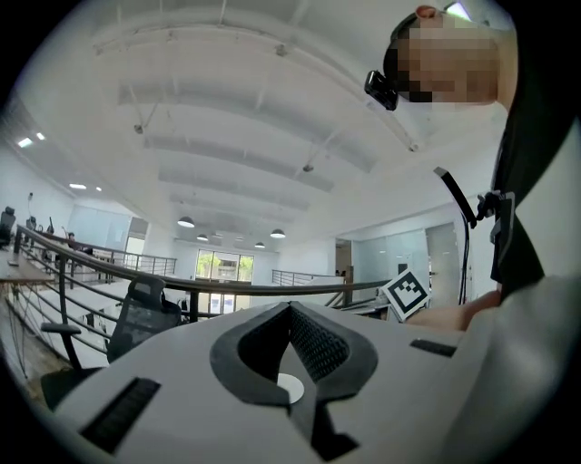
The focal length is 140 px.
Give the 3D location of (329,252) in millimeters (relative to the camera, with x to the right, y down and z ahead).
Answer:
(1395, 676, 4798)

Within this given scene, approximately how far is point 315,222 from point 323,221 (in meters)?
0.442

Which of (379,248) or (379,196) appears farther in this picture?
(379,248)

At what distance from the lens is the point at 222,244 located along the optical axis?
7.073 metres

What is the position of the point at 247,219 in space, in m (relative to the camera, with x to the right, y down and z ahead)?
(-2.179, -0.695, 6.674)

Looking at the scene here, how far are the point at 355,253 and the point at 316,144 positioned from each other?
4.472 metres

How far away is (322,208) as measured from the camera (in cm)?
485.1

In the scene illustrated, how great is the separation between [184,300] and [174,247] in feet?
10.068

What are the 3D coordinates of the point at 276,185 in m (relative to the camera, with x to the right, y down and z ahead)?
(-0.495, -1.645, 4.504)

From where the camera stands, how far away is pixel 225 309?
7.958m

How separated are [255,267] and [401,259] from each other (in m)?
6.926

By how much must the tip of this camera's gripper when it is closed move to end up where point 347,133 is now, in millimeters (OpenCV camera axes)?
(1148, -2119, 2241)

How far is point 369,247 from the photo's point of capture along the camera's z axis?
5062 millimetres

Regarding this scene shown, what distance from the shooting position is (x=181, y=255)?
20.284 ft

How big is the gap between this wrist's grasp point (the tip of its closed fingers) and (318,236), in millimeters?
4878

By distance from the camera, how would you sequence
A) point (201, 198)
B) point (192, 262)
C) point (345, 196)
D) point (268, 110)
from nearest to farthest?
point (268, 110) < point (345, 196) < point (201, 198) < point (192, 262)

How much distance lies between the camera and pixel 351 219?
3684mm

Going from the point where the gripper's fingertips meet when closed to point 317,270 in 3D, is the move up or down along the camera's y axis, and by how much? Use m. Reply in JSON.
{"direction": "down", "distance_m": 1.341}

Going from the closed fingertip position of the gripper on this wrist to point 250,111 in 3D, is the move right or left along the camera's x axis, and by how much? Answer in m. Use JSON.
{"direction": "left", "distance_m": 0.743}

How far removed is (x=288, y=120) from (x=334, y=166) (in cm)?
177.2

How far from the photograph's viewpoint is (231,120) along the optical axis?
2.248 m

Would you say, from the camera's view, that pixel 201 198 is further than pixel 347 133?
Yes

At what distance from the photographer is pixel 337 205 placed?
4.226m

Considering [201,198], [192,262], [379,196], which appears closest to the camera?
[379,196]

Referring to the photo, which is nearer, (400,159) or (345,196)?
(400,159)

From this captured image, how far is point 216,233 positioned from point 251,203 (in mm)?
2960

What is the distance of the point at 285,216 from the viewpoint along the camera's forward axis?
21.128 ft
